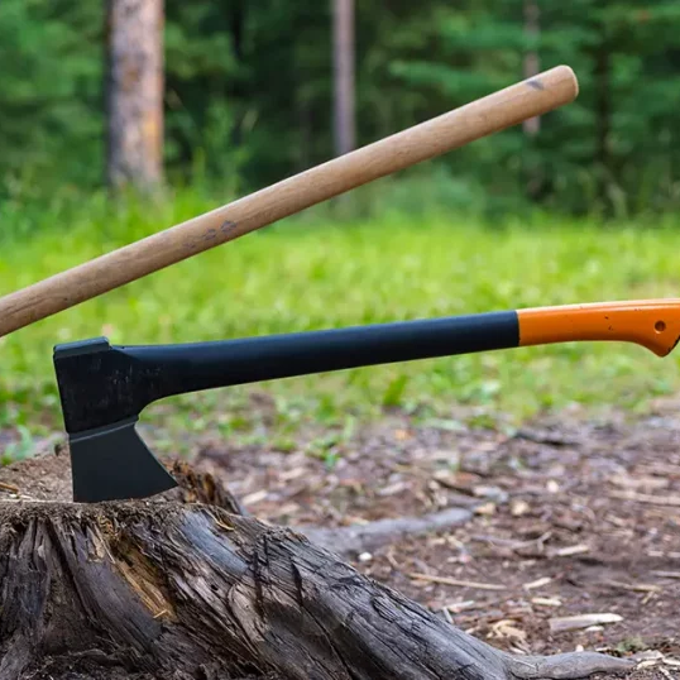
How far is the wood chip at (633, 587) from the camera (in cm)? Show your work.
Edges: (598, 583), (661, 590)
Real span ≈ 18.1 cm
Span in the image = sqrt((661 - 598)^2 + (590 - 583)^2) = 63 px
Focal length ≈ 1020 px
Distance from the camera = focal length * real span / span in the image = 1020 * 18.1 / 63 = 293.0 cm
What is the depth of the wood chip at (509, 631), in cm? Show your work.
Edges: (488, 627), (527, 635)
Real span ≈ 10.1 cm
Span in the image = sqrt((527 - 488)^2 + (635 - 627)^2) = 40 px
Distance from the camera = focal length * real span / span in the image = 1020 * 10.1 / 40 = 257.6 cm
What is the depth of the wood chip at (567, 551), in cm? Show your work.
Edges: (549, 554), (590, 547)
Real span ≈ 13.2 cm
Span in the image = sqrt((590 - 549)^2 + (554 - 547)^2) = 42 px
Distance from the camera = focal length * real span / span in the image = 1020 * 13.2 / 42 = 320.6 cm
